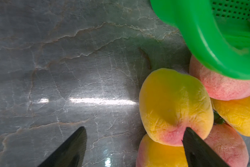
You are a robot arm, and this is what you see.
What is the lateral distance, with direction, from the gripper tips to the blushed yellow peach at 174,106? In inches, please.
right by 1.5 inches

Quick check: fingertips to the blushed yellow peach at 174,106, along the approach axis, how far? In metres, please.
around 0.018 metres

